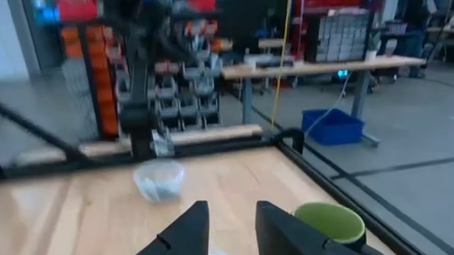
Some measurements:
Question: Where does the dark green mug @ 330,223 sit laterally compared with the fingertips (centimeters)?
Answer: 15.8 centimeters right

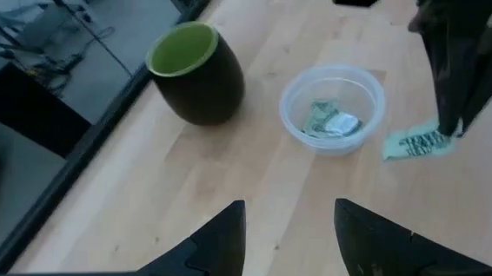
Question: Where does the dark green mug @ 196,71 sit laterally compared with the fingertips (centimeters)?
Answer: 8.0 centimeters left

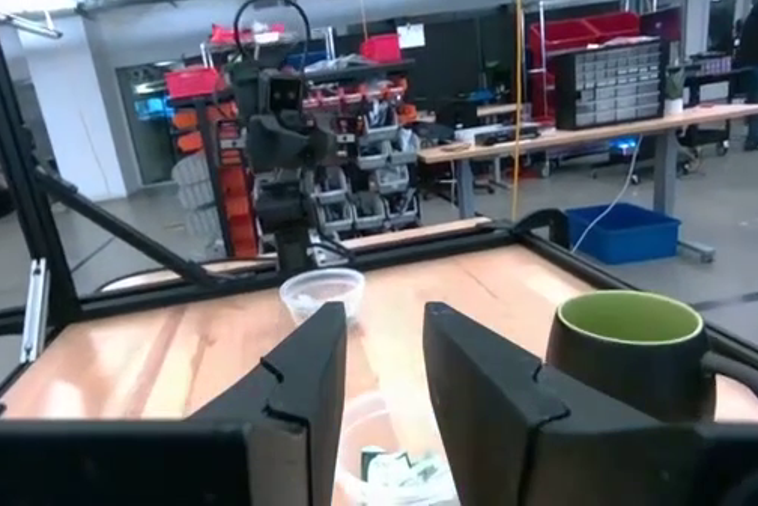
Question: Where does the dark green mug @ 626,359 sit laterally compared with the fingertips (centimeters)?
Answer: 16.5 centimeters right

